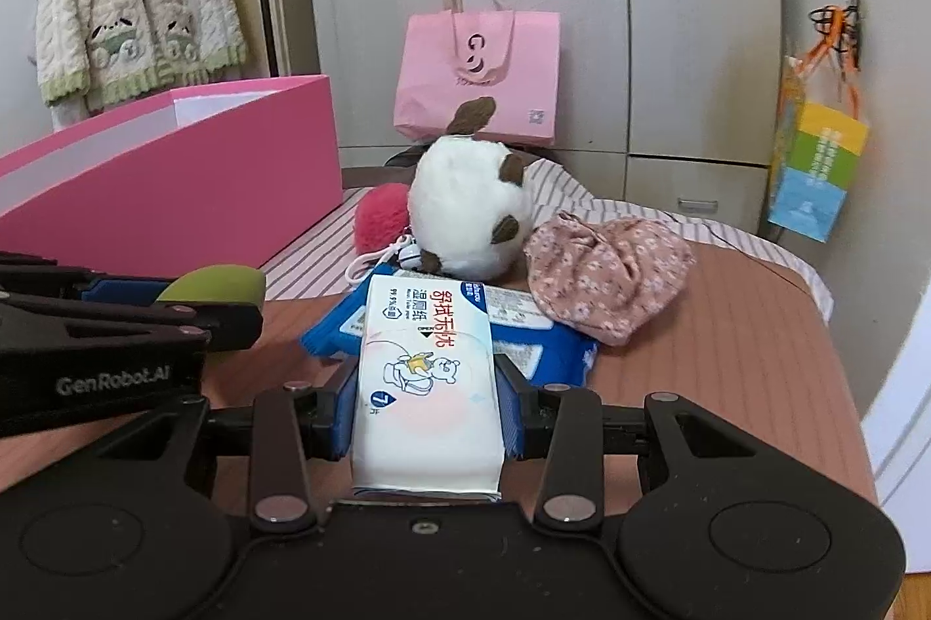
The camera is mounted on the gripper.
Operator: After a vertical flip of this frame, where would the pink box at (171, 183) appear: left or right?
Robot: left
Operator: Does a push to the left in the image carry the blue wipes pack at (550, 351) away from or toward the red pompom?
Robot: toward
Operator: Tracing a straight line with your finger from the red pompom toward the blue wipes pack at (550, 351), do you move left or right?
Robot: right
